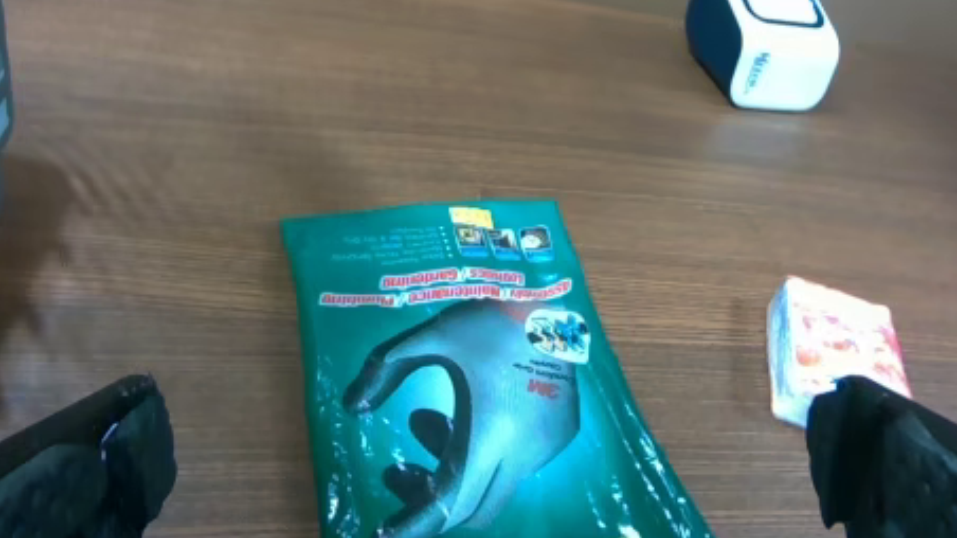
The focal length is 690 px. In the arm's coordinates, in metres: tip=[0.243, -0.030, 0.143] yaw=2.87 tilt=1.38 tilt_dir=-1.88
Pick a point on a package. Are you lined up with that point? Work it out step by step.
Package: at (483, 443)
Where the gripper would land if lowered vertically: below the picture
Gap right in the picture ≈ 0.024 m
Gap up in the picture ≈ 0.082 m
Picture right, in the arm's axes = (cos(yaw), sin(yaw)) = (cos(2.87), sin(2.87)) = (-0.963, 0.268)
Picture up, in the arm's axes = (-sin(yaw), cos(yaw)) = (-0.268, -0.963)
Move = gap right * picture right + gap up * picture up = 0.024 * (-0.963, 0.268) + 0.082 * (-0.268, -0.963) = (-0.045, -0.073) m
Target = tip + move = (0.243, -0.030) + (-0.045, -0.073) = (0.198, -0.103) m
Distance to move = sqrt((-0.045)^2 + (-0.073)^2) = 0.086 m
Lined up (within 0.02 m)? 0.086 >= 0.02, so no
